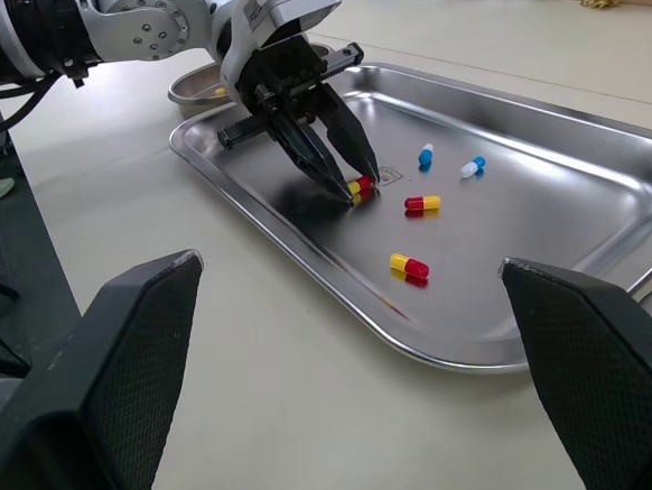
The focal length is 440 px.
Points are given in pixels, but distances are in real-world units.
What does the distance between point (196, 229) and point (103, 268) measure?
0.058 meters

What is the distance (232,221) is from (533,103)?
214 millimetres

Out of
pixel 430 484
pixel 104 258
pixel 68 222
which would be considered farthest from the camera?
pixel 68 222

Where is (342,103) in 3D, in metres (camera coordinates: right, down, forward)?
(0.010, -0.093, 0.285)

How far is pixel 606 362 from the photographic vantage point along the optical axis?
68 mm

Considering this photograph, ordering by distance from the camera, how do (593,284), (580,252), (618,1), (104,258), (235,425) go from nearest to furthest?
(593,284) → (235,425) → (580,252) → (104,258) → (618,1)

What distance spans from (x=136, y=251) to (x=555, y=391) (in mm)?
243

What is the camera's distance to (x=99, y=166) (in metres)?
0.366

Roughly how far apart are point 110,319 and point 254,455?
0.369 ft

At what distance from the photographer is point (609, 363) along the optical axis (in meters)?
0.067

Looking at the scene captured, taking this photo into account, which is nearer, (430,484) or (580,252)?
(430,484)

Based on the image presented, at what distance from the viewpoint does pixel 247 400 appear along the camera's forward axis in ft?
0.577

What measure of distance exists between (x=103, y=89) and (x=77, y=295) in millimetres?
392

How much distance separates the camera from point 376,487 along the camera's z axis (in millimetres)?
144

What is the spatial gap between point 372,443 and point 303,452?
0.025 metres

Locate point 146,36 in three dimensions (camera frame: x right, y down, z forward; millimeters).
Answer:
(-122, -141, 290)

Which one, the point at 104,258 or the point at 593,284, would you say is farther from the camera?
the point at 104,258

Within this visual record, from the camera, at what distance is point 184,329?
9.0 cm

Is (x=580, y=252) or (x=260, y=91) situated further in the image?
(x=260, y=91)

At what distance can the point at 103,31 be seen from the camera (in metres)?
0.282

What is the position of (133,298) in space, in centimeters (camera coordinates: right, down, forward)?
(-3.1, 0.9, 7.0)

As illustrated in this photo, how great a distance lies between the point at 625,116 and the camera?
314mm

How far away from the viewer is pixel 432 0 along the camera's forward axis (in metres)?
0.674
